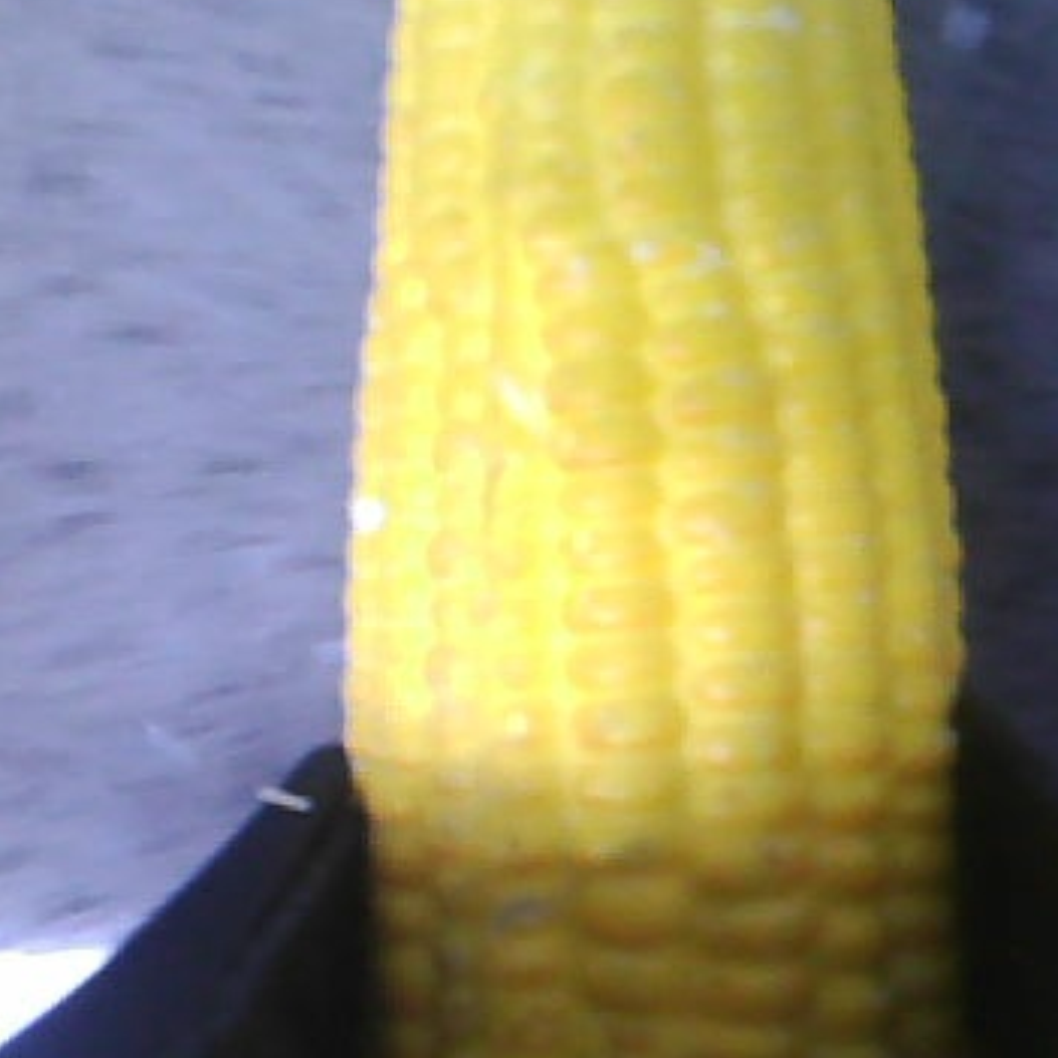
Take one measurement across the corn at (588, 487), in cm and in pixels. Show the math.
Physical size ≈ 4.2 cm
Edges: (352, 496), (949, 474)
Apparent size = √((949 - 352)² + (496 - 474)²) = 597 px
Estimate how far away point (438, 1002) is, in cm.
9.1
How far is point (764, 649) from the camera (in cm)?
9.1
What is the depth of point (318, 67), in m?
0.162
